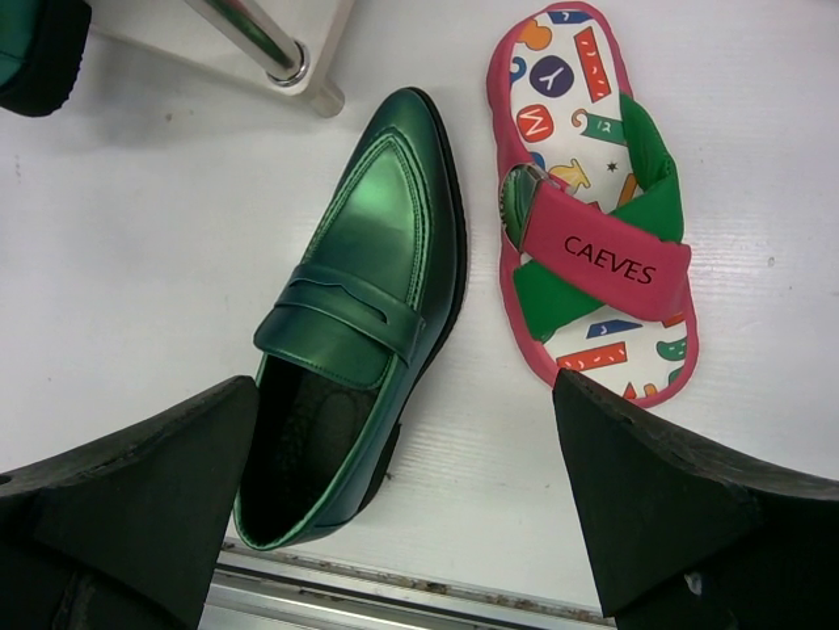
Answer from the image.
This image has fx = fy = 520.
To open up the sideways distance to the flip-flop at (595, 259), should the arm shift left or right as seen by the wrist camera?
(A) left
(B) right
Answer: A
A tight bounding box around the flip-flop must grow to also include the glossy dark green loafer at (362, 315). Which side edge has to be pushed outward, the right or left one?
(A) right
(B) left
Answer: B
